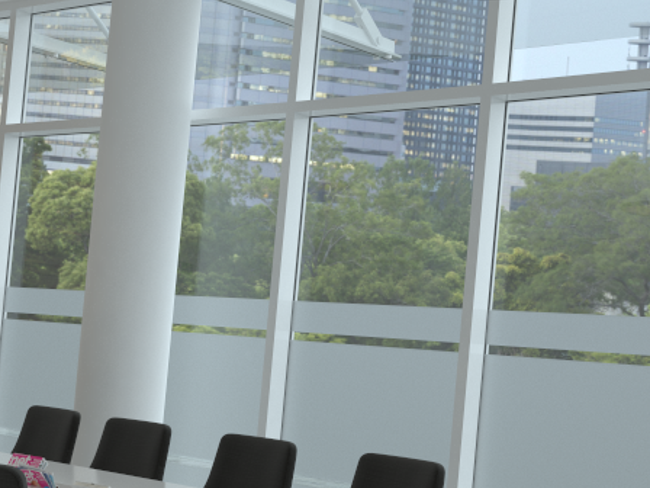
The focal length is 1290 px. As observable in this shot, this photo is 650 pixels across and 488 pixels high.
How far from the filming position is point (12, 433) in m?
10.8

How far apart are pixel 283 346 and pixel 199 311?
3.00 feet

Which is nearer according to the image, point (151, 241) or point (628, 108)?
point (628, 108)

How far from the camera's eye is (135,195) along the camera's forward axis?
9090 millimetres

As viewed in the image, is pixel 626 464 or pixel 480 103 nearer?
pixel 626 464

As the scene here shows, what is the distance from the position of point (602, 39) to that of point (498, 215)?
3.99 feet

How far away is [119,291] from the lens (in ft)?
29.6

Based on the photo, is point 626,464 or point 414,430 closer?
point 626,464

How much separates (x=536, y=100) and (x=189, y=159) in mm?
2958

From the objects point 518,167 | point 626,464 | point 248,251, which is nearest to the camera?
point 626,464

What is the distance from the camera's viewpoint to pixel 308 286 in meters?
9.12

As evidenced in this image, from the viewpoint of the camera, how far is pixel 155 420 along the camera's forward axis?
9122 mm

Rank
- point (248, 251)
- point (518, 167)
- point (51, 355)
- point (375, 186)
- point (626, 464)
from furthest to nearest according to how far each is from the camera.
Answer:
point (51, 355)
point (248, 251)
point (375, 186)
point (518, 167)
point (626, 464)

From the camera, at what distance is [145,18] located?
9219 millimetres

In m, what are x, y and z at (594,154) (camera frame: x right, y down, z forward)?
(1.59, -0.52, 7.89)

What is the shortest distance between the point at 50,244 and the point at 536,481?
192 inches

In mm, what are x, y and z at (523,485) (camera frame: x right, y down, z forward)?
(1199, 1471, 7877)

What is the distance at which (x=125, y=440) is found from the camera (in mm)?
6767

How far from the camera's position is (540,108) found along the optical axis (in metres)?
8.17

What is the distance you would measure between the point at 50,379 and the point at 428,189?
3874mm

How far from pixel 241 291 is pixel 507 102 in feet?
8.00

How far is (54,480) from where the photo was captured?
515 cm

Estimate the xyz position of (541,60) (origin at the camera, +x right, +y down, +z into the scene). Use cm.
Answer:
(133, -113, 821)
